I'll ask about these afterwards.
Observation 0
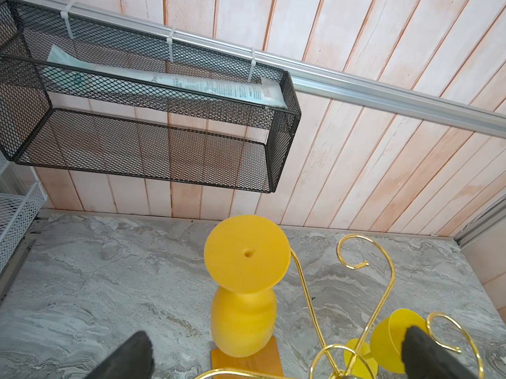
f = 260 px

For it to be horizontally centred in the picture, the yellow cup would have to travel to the left.
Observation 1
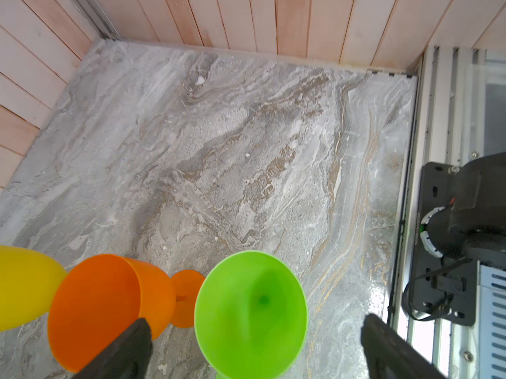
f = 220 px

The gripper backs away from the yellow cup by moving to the right.
